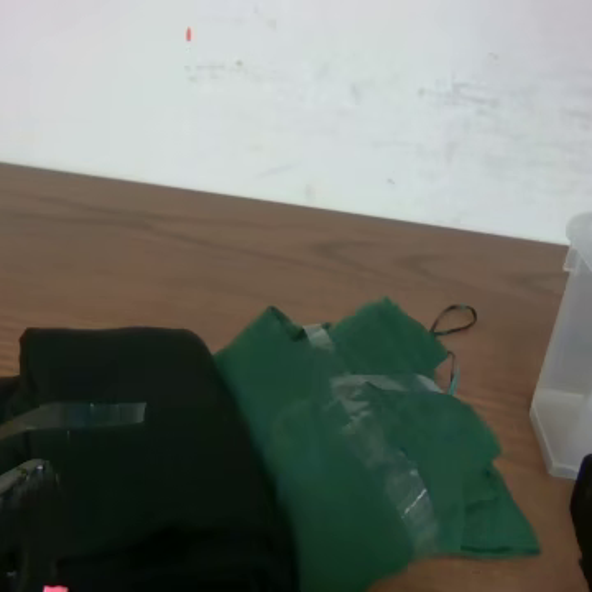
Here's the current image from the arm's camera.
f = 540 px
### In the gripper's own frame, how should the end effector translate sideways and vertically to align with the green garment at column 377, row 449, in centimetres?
Right by 3.4 centimetres and down by 10.4 centimetres.

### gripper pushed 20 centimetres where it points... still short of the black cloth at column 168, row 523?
No.

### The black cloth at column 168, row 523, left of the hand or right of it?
Left.

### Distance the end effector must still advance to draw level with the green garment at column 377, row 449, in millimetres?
125 millimetres.

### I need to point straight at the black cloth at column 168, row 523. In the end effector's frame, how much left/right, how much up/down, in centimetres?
Left by 5.1 centimetres and down by 9.1 centimetres.

